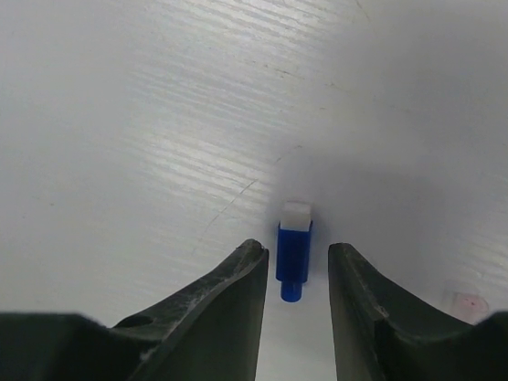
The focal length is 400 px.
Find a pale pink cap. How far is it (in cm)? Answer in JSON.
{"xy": [468, 304], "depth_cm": 16.4}
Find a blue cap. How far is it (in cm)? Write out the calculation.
Location: (294, 254)
Opposite edges: (288, 302), (297, 202)
Span in the image = sqrt((297 - 288)^2 + (302 - 202)^2) = 100 px
True span ≈ 4.2 cm
Depth = focal length * true span / span in the image = 400 * 4.2 / 100 = 16.8 cm
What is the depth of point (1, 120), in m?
0.157
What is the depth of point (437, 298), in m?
0.165
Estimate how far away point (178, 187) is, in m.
0.159
